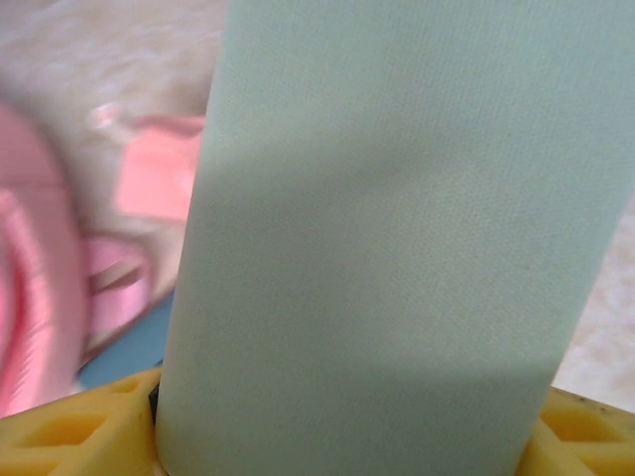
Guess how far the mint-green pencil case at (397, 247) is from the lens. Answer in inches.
2.3 inches
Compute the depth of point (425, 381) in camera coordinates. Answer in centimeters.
6.0 centimeters
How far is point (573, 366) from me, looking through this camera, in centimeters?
21.5 centimeters
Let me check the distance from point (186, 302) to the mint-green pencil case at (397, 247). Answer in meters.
0.035 meters
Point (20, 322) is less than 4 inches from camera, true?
Nope
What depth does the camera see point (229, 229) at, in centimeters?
6.1 centimeters
